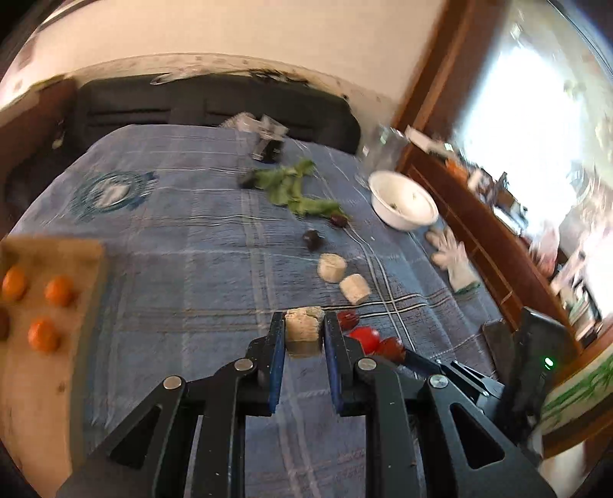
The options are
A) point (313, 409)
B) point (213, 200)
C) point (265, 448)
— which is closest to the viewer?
point (265, 448)

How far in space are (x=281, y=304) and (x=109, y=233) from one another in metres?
0.234

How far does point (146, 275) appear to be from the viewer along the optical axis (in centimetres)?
20.4

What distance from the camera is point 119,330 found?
0.510ft

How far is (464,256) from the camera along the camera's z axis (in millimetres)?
388

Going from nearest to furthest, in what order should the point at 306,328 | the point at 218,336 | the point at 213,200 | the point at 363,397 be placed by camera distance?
the point at 363,397
the point at 306,328
the point at 218,336
the point at 213,200

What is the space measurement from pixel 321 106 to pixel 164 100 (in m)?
0.863

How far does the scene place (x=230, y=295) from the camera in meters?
0.224

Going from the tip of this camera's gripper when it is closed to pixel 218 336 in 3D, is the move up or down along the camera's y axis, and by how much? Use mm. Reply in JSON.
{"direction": "down", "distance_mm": 35}

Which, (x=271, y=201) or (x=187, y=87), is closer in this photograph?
(x=271, y=201)

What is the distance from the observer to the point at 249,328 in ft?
0.678

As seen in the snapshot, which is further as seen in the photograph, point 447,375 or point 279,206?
point 279,206

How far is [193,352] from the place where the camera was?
6.79 inches

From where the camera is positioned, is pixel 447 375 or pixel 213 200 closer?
pixel 447 375

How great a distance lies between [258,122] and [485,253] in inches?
37.72

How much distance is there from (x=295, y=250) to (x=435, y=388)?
244 millimetres

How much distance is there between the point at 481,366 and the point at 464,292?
15.1 centimetres

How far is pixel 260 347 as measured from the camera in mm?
90

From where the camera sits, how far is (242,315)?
0.701 ft

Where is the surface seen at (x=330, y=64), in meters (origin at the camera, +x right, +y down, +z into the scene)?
(0.152, -1.185, 1.083)

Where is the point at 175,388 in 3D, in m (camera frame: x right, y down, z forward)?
(-0.043, 0.044, 0.061)

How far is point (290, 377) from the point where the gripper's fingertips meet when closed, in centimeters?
8.9

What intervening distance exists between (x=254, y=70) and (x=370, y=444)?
1.514 m

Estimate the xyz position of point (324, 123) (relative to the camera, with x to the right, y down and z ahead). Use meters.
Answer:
(0.109, -0.750, 1.167)

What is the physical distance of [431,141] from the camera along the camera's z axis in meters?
0.830

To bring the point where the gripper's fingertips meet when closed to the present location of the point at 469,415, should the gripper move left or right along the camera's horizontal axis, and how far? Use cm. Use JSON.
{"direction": "right", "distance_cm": 5.0}

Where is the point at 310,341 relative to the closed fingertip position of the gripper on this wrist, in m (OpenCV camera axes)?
(0.003, 0.005, -0.023)
